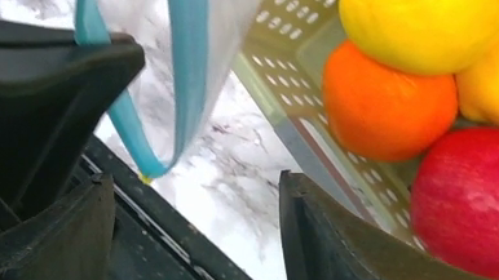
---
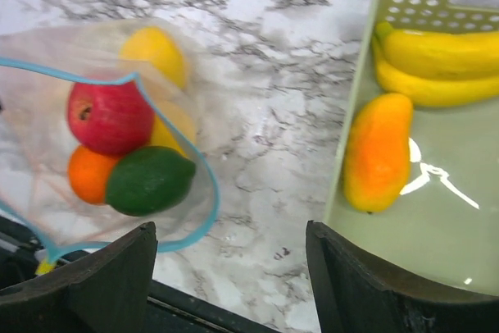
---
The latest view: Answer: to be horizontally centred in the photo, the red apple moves right.
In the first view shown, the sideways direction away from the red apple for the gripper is left.
